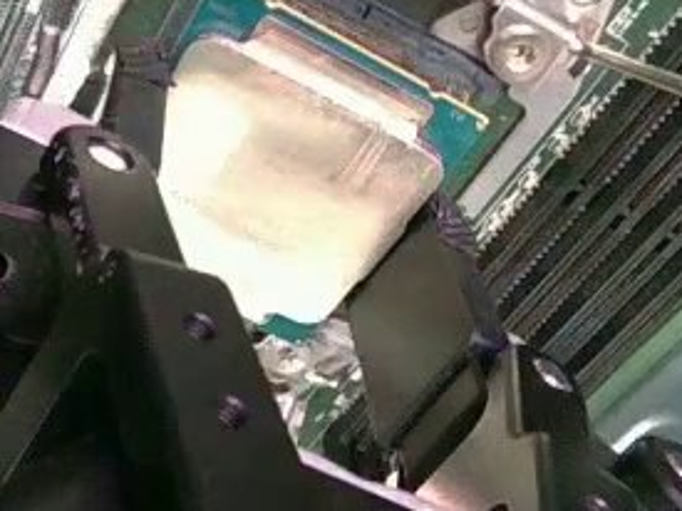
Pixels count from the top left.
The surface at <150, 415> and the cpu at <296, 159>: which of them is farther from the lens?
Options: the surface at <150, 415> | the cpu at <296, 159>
the cpu at <296, 159>
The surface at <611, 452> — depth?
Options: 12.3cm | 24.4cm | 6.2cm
12.3cm
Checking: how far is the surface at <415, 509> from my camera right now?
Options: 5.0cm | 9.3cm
9.3cm
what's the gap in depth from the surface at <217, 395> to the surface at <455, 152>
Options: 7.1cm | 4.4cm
7.1cm
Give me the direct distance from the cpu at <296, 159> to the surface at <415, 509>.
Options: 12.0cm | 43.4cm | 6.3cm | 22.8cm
6.3cm
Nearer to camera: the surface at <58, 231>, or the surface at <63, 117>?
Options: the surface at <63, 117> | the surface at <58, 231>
the surface at <58, 231>
